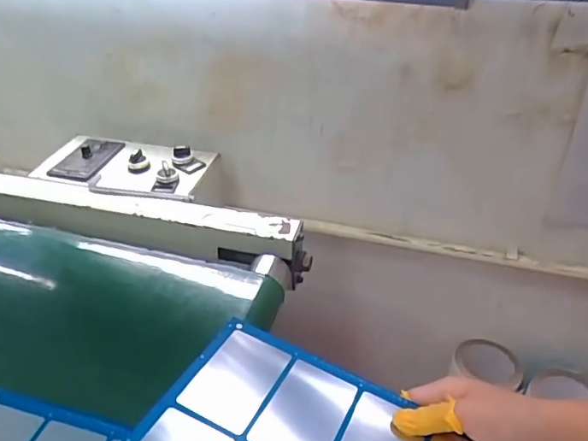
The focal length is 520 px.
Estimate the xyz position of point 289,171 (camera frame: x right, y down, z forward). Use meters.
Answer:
(-0.006, -0.067, 0.724)

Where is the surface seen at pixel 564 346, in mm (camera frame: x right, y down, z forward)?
(399, 187, 753)

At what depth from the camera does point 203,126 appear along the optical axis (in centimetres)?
71.1

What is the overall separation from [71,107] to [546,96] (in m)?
0.635

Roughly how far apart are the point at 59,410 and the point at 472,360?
58.7 cm

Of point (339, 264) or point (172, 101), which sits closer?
point (172, 101)

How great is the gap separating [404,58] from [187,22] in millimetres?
263

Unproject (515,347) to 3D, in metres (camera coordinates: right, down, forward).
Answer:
(0.335, 0.193, 0.772)

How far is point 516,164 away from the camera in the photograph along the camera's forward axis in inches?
24.69

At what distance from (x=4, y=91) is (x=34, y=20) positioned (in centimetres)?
15.0

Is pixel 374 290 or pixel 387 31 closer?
pixel 387 31

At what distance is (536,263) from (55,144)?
28.86 inches

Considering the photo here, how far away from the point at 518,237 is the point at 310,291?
0.305 meters

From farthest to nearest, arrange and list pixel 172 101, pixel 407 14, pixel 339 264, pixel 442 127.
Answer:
pixel 339 264 → pixel 172 101 → pixel 442 127 → pixel 407 14

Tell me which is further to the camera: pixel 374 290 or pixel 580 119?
pixel 374 290

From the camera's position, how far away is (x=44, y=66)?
0.723 metres

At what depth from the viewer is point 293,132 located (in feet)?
2.259

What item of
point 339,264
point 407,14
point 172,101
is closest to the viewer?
point 407,14

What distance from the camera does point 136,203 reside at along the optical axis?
616mm

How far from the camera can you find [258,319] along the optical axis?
0.552 meters

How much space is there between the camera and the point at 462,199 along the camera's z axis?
672 mm

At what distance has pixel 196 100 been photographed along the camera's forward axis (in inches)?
27.27

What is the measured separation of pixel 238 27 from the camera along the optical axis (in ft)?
2.048
